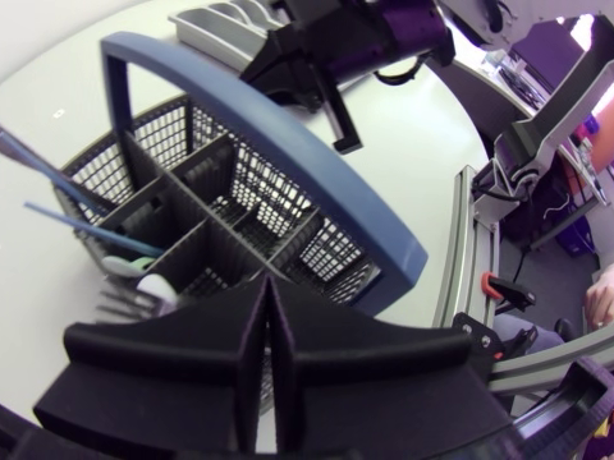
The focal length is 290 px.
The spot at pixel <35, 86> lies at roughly 11.8 in from the camera.
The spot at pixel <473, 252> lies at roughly 14.1 in from the camera.
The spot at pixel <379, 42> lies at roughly 6.9 in from the camera.
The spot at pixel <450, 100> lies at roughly 25.2 in from the camera.
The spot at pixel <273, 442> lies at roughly 8.7 in from the camera.
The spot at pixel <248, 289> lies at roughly 3.5 in from the camera.
